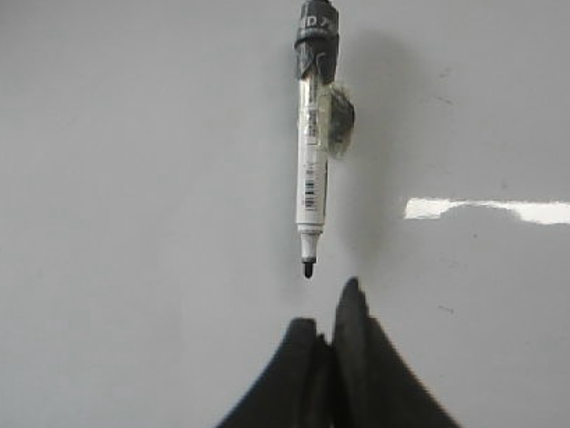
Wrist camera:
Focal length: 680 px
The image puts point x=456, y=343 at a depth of 338 mm.
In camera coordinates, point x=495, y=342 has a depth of 337 mm.
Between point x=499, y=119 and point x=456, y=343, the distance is 118 mm.
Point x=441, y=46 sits 356 mm from the camera.
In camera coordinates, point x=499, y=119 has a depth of 349 mm.
